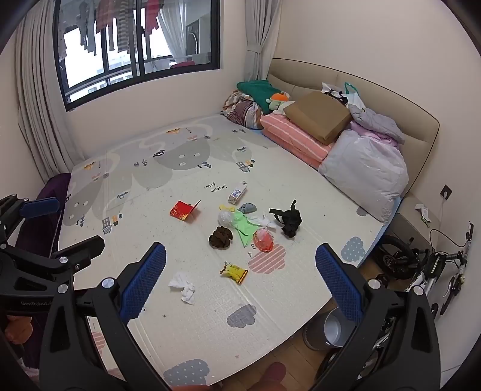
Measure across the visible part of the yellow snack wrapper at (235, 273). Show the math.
Physical size: about 8.2 cm
Edge pixels: (223, 266), (244, 278)
Size in pixels = sqrt((244 - 223)^2 + (278 - 266)^2) = 24 px
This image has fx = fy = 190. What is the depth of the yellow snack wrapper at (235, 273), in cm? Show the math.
Depth = focal length * physical size / size in pixels = 190 * 8.2 / 24 = 64.9 cm
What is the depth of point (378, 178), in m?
0.732
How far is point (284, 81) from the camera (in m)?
1.572
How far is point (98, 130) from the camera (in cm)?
118.7
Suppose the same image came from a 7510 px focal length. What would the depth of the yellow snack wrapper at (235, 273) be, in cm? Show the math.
Depth = focal length * physical size / size in pixels = 7510 * 8.2 / 24 = 2565.9 cm
